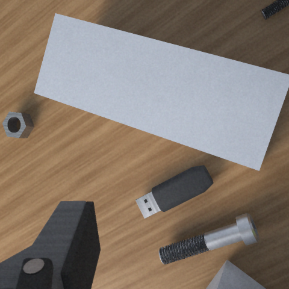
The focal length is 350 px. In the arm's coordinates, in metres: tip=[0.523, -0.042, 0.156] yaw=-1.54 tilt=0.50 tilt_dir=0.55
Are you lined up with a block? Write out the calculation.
Block: pixel (164, 89)
Where the gripper would land: (232, 186)
Offset right in the picture ≈ -0.026 m
Offset up in the picture ≈ 0.051 m
Picture right, in the arm's axes = (cos(yaw), sin(yaw)) = (cos(-1.54), sin(-1.54)) = (0.031, -1.000)
Picture up, in the arm's axes = (-sin(yaw), cos(yaw)) = (1.000, 0.031)
Move = offset right * picture right + offset up * picture up = -0.026 * (0.031, -1.000) + 0.051 * (1.000, 0.031) = (0.050, 0.028) m
Goal = tip + move = (0.523, -0.042) + (0.050, 0.028) = (0.573, -0.014) m
Length of the move = sqrt(0.050^2 + 0.028^2) = 0.057 m
Lined up (within 0.02 m)? 0.057 >= 0.02, so no
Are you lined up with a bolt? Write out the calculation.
Bolt: pixel (212, 240)
Where the gripper would land: (232, 186)
Offset right in the picture ≈ -0.010 m
Offset up in the picture ≈ -0.027 m
Picture right, in the arm's axes = (cos(yaw), sin(yaw)) = (cos(-1.54), sin(-1.54)) = (0.031, -1.000)
Picture up, in the arm's axes = (-sin(yaw), cos(yaw)) = (1.000, 0.031)
Move = offset right * picture right + offset up * picture up = -0.010 * (0.031, -1.000) + (-0.027) * (1.000, 0.031) = (-0.027, 0.009) m
Goal = tip + move = (0.523, -0.042) + (-0.027, 0.009) = (0.496, -0.033) m
Length of the move = sqrt((-0.027)^2 + 0.009^2) = 0.028 m
Lined up (within 0.02 m)? 0.028 >= 0.02, so no
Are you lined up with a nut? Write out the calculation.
Nut: pixel (12, 124)
Where the gripper would land: (232, 186)
Offset right in the picture ≈ -0.141 m
Offset up in the picture ≈ 0.040 m
Picture right, in the arm's axes = (cos(yaw), sin(yaw)) = (cos(-1.54), sin(-1.54)) = (0.031, -1.000)
Picture up, in the arm's axes = (-sin(yaw), cos(yaw)) = (1.000, 0.031)
Move = offset right * picture right + offset up * picture up = -0.141 * (0.031, -1.000) + 0.040 * (1.000, 0.031) = (0.036, 0.142) m
Goal = tip + move = (0.523, -0.042) + (0.036, 0.142) = (0.559, 0.100) m
Length of the move = sqrt(0.036^2 + 0.142^2) = 0.146 m
Lined up (within 0.02 m)? 0.146 >= 0.02, so no
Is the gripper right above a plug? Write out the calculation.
Plug: pixel (175, 191)
Where the gripper would land: (232, 186)
Offset right in the picture ≈ -0.030 m
Offset up in the picture ≈ -0.001 m
Picture right, in the arm's axes = (cos(yaw), sin(yaw)) = (cos(-1.54), sin(-1.54)) = (0.031, -1.000)
Picture up, in the arm's axes = (-sin(yaw), cos(yaw)) = (1.000, 0.031)
Move = offset right * picture right + offset up * picture up = -0.030 * (0.031, -1.000) + (-0.001) * (1.000, 0.031) = (-0.002, 0.030) m
Goal = tip + move = (0.523, -0.042) + (-0.002, 0.030) = (0.521, -0.012) m
Length of the move = sqrt((-0.002)^2 + 0.030^2) = 0.030 m
Lined up (within 0.02 m)? 0.030 >= 0.02, so no
